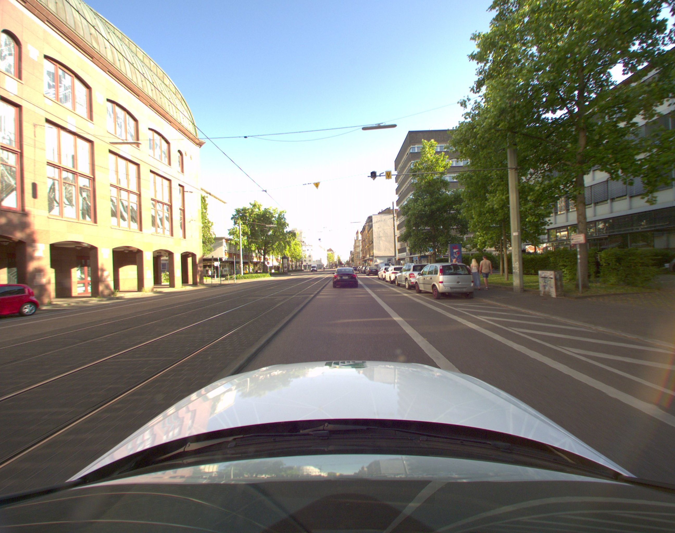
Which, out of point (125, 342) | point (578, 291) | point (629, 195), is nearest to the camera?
point (125, 342)

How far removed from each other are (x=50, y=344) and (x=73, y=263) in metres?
17.5

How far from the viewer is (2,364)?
471cm

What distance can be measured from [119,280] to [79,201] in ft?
26.7

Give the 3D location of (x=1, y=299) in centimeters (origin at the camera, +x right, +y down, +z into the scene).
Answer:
(-1401, 140, 1040)

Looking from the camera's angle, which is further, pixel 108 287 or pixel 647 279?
pixel 108 287

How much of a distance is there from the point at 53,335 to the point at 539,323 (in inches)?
508

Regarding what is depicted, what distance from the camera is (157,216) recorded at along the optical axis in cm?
2277

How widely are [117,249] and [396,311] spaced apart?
928 inches

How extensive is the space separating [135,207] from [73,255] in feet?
17.0

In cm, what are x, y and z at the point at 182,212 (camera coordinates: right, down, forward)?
(-1652, -537, 2607)

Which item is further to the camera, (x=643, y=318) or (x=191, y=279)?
(x=191, y=279)

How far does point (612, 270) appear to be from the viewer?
11.3 metres

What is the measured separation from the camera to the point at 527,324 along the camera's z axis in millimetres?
6317

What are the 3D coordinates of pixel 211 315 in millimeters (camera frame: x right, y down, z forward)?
(-4490, 1708, 8686)

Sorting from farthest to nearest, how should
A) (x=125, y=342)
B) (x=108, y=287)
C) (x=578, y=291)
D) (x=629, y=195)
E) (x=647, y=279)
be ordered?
(x=629, y=195), (x=108, y=287), (x=647, y=279), (x=578, y=291), (x=125, y=342)

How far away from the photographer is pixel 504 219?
15.5 metres

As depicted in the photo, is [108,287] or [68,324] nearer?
[68,324]

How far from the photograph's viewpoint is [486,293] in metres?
11.9

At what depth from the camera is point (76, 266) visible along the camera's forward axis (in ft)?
60.2

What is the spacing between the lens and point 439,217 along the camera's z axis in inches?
987

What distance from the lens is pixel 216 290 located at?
22.1 metres

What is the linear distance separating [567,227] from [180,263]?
132 feet
